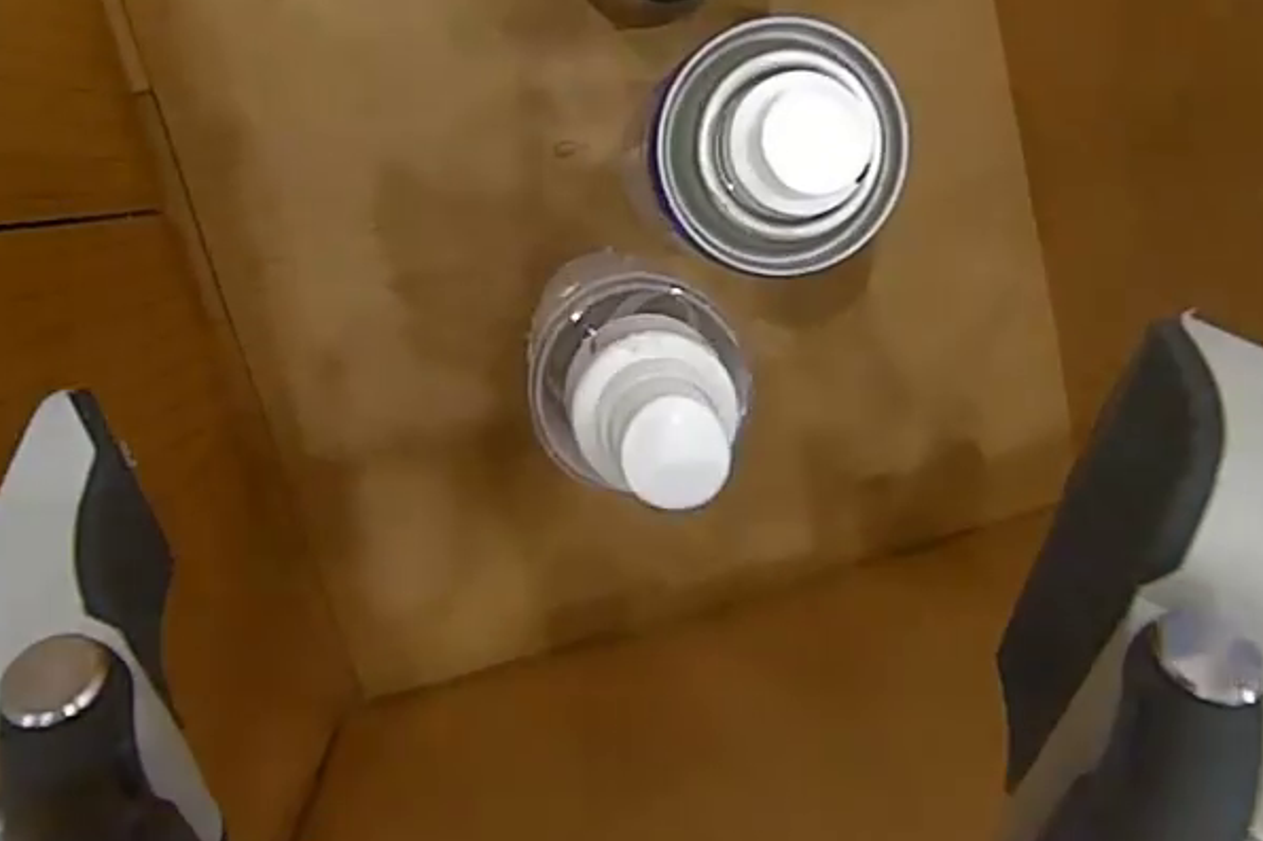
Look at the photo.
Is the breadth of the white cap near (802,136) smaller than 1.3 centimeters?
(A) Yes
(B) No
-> B
